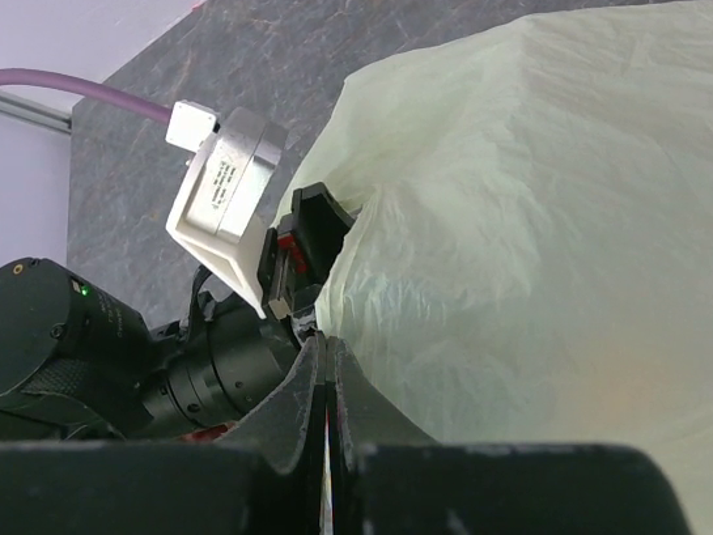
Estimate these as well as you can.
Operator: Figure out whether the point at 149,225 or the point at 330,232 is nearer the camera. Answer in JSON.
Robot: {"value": "point at 330,232"}
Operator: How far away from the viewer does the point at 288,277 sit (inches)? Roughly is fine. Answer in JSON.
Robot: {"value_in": 9}
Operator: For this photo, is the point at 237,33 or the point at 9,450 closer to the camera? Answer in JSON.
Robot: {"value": "point at 9,450"}
